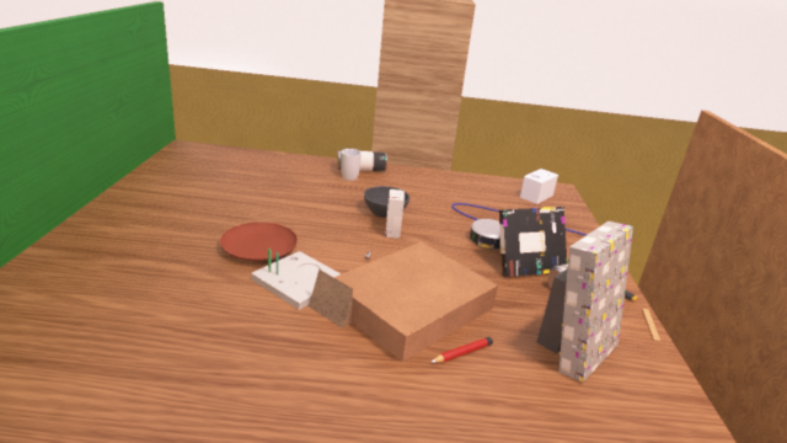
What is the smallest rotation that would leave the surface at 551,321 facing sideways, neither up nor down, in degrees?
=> about 0 deg
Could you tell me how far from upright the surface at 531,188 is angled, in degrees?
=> about 0 deg
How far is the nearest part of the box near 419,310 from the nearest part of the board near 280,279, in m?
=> about 0.019 m
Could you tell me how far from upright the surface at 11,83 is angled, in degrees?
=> about 0 deg
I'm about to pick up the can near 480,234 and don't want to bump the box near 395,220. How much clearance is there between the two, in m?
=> about 0.154 m
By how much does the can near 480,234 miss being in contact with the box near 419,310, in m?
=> about 0.157 m
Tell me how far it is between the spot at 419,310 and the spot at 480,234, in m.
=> about 0.348 m
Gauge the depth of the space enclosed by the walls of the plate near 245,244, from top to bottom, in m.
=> about 0.015 m
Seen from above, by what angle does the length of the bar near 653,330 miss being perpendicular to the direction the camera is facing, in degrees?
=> about 79 deg
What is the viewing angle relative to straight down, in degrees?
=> about 63 deg
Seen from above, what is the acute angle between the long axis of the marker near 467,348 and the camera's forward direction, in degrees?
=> about 56 deg
